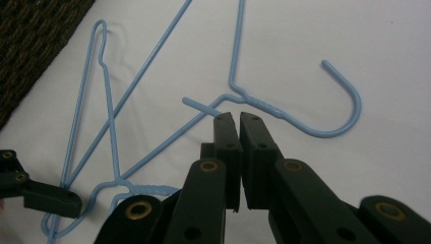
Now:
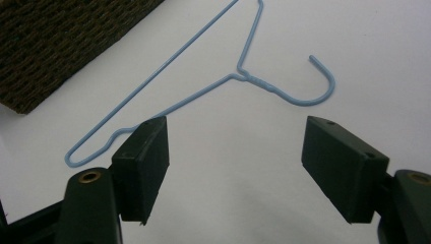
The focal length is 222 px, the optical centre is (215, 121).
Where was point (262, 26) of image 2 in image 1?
[251, 15]
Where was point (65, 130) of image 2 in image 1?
hidden
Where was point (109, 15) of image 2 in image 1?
[42, 15]
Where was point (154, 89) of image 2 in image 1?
[129, 120]
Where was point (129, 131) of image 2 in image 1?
[112, 185]
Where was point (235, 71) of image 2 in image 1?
[228, 89]
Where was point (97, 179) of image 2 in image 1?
on the gripper
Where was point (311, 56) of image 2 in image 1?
[324, 61]
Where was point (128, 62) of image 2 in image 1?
[87, 79]
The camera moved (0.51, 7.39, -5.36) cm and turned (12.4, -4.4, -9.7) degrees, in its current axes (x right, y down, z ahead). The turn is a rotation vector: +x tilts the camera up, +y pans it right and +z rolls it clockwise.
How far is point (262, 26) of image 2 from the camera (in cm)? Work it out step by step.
In image 1: (251, 15)
Lens distortion: small
With the camera's turn undone = (251, 15) rotated by (-12.4, 4.4, 9.7) degrees = (278, 76)
Disparity in y = 76 - 26 = 50 px
Pixels from centre = 76 - 121 = -45 px
Depth = (focal length * move down - pixels from centre * move ahead) / disparity = (222 * 7.39 - (-45) * (-5.36)) / 50 = (1640.58 - 241.2) / 50 = 1399.38 / 50 = 28.0 cm
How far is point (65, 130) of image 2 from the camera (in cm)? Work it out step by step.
In image 1: hidden, so can't triangulate
Depth by eye: about 28.7 cm
